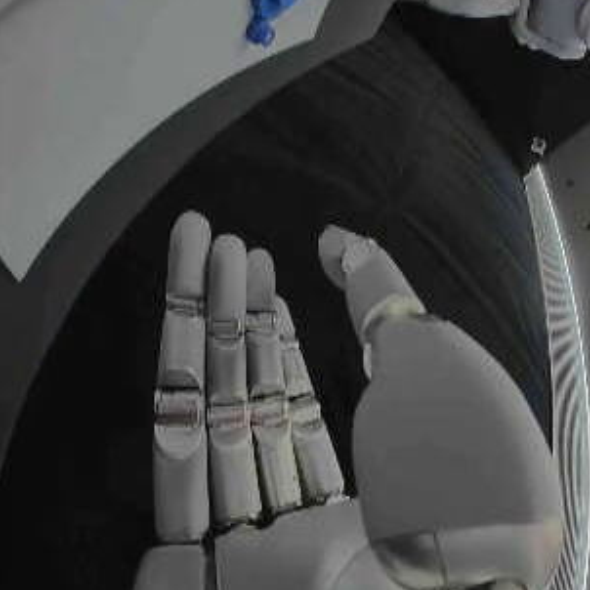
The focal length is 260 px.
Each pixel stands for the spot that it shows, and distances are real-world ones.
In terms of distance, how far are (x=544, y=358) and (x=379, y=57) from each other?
185.0 centimetres

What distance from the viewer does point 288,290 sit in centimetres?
63.8

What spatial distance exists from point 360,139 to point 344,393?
824 millimetres

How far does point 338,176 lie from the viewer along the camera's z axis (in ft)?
2.833

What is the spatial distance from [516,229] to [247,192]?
6.028ft

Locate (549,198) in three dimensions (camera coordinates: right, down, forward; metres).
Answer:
(2.379, -0.892, 1.715)

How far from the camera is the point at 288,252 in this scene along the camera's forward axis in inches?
26.81

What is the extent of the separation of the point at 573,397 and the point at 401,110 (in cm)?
166.9

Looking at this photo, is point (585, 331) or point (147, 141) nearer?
point (147, 141)

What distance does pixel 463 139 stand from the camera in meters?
1.535

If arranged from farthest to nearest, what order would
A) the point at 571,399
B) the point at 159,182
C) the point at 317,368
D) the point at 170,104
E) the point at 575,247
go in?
the point at 575,247 → the point at 571,399 → the point at 317,368 → the point at 159,182 → the point at 170,104

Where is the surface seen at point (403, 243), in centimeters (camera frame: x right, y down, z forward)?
(36.8, -15.2, 85.3)

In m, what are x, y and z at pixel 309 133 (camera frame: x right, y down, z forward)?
(0.037, -0.467, 0.900)

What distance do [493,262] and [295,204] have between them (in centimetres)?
104.3

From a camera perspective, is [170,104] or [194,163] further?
[194,163]

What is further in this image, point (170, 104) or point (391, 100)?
point (391, 100)

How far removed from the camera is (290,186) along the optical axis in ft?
2.527

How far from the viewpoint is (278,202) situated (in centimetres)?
73.3

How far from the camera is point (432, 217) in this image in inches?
38.85

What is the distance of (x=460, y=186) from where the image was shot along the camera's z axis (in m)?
1.219

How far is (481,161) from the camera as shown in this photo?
5.066 feet

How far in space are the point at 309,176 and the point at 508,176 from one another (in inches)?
85.28

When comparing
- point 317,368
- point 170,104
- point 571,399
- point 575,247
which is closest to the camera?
point 170,104
